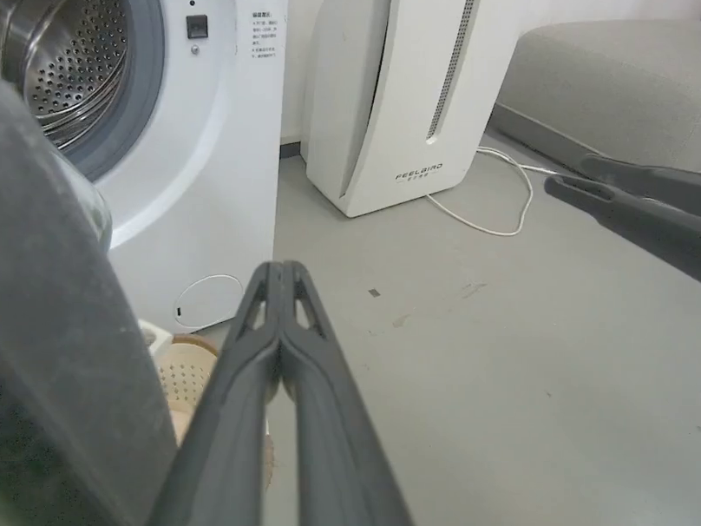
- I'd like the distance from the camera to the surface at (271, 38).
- 44.2 cm
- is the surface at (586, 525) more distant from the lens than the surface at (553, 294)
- No
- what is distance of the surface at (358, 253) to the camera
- 93.3 cm
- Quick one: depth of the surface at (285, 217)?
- 98.8 cm
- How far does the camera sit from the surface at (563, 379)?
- 77.0 cm
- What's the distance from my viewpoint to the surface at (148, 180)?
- 47.6 cm
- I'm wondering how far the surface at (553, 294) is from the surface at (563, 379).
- 21.6 cm
